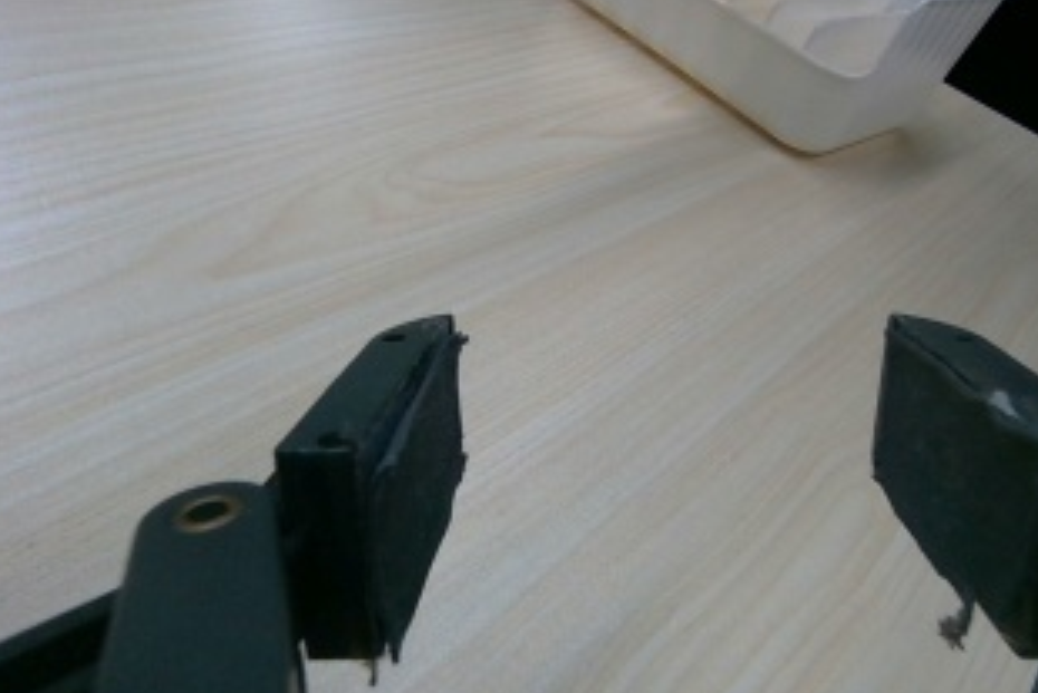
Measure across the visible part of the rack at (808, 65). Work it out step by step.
Real size ≈ 21.2 cm
Opposite edges: (586, 9), (954, 62)
Apparent size = √((954 - 586)² + (62 - 9)²) = 372 px
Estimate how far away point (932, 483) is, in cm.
8.8
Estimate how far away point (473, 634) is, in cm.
16.5
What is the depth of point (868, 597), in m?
0.201
